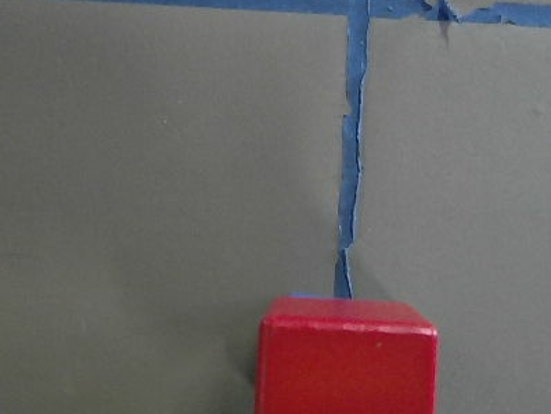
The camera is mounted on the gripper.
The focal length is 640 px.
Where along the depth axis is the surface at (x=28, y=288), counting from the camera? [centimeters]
28.3 cm

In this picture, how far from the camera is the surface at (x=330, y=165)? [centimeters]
27.8 cm

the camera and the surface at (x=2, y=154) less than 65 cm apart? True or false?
true

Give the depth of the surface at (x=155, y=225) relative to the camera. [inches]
11.1 in

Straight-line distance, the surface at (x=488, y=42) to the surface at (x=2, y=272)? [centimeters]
23.1 cm

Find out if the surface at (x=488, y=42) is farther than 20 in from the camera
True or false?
false

